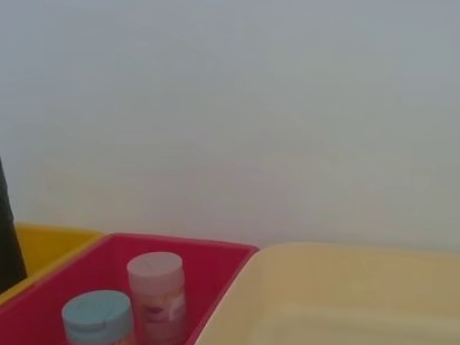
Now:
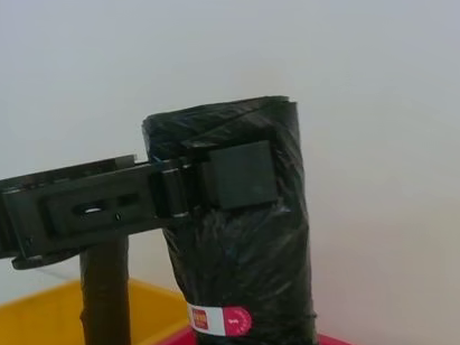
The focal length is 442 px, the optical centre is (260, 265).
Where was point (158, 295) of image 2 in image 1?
[45, 232]
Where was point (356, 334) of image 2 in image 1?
[237, 234]
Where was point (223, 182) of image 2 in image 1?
moved
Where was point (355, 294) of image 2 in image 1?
[230, 199]
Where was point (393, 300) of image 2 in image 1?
[262, 198]
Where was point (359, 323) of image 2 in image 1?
[238, 224]
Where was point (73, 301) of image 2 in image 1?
out of view
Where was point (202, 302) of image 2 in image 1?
moved
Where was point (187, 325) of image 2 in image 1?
[80, 250]
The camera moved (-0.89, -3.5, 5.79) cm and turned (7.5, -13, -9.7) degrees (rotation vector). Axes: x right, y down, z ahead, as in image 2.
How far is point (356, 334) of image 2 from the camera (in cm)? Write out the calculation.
In image 1: (237, 234)
Lens distortion: small
With the camera's turn undone = (237, 234) rotated by (-7.5, 13, 9.7) degrees = (338, 297)
Disparity in y = 297 - 334 = -37 px
Pixels from centre = 297 - 265 = 32 px
Depth = (focal length * move down - pixels from centre * move ahead) / disparity = (442 * (-3.5) - 32 * 5.79) / (-37) = (-1547 - 185.28) / (-37) = -1732.28 / (-37) = 46.8 cm
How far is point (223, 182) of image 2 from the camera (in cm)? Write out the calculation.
In image 1: it moved, so can't triangulate
Depth ~ 13.6 cm
